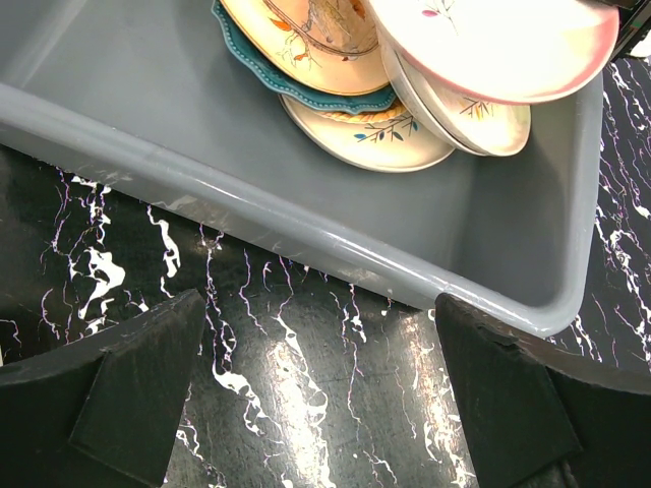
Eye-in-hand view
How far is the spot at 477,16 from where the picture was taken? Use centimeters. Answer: Its depth is about 29.2 cm.
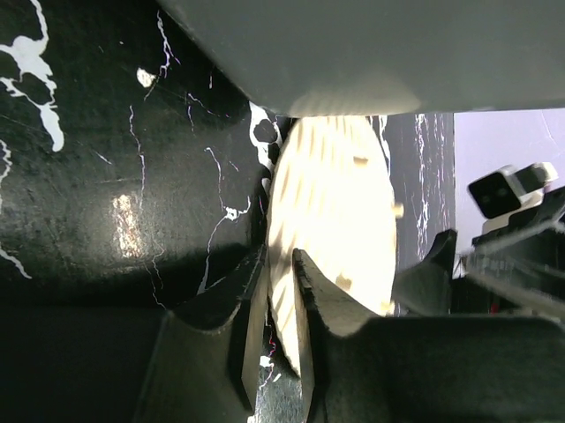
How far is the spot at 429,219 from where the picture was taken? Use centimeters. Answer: Its depth is about 45.0 cm.
